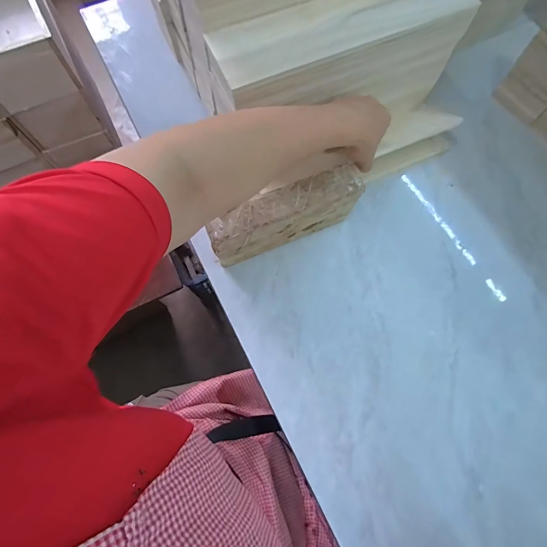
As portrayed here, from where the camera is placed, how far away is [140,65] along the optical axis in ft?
1.991

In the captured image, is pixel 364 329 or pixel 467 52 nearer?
pixel 364 329

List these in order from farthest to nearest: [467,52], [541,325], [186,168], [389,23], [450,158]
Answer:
1. [467,52]
2. [450,158]
3. [541,325]
4. [389,23]
5. [186,168]

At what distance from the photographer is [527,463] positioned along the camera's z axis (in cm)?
41.7

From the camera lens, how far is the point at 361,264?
0.490 metres

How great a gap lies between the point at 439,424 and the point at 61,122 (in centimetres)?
75.5

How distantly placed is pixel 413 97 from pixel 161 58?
0.463 m

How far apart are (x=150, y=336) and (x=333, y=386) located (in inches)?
32.23

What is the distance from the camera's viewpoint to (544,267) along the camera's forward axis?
0.495m

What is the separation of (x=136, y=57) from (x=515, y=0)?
71.6 centimetres

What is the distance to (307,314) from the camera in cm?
47.1

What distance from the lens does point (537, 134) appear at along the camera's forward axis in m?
0.566

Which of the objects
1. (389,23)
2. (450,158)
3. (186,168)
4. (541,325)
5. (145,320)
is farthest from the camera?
(145,320)

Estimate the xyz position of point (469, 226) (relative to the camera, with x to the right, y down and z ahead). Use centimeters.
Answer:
(31.3, -7.4, 51.7)

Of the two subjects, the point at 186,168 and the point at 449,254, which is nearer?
the point at 186,168

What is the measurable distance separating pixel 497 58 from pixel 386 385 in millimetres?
653

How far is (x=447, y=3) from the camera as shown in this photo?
1.310 feet

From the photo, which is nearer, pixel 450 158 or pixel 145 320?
pixel 450 158

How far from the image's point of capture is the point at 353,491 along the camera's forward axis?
0.408 m

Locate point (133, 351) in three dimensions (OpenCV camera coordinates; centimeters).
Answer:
(-45.7, 25.6, 105.8)

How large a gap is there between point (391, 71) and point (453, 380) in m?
0.436

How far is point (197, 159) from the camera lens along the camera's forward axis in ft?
0.783

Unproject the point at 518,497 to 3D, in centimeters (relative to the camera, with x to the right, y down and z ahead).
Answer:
(30.8, 28.1, 40.8)
